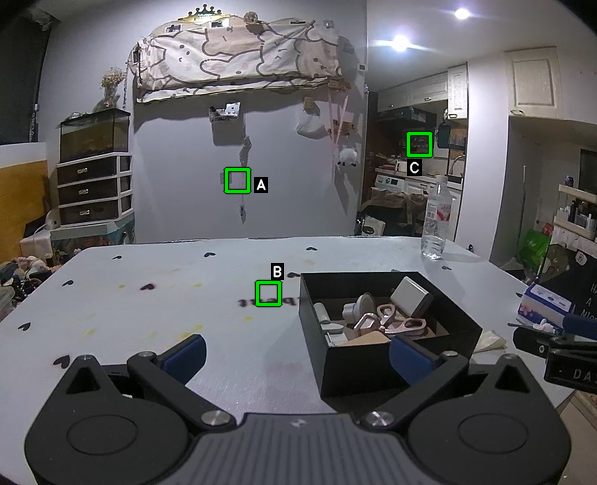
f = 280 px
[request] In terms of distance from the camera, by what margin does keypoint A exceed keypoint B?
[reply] 29.5in
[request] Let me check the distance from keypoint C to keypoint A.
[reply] 107.3in
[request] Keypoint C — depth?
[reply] 116.1in
